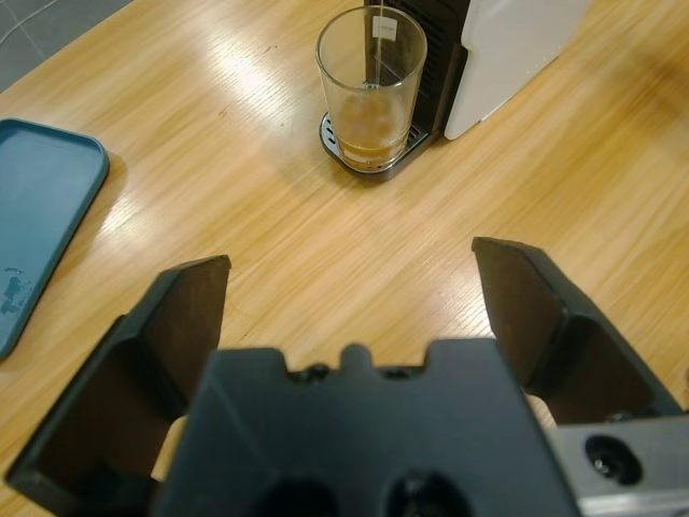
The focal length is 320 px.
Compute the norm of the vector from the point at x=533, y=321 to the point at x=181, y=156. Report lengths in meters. 0.35
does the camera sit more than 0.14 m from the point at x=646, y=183 yep
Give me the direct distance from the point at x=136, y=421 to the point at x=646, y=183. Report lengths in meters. 0.41
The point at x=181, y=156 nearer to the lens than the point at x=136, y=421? nope
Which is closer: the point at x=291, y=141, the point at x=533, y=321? point at x=533, y=321
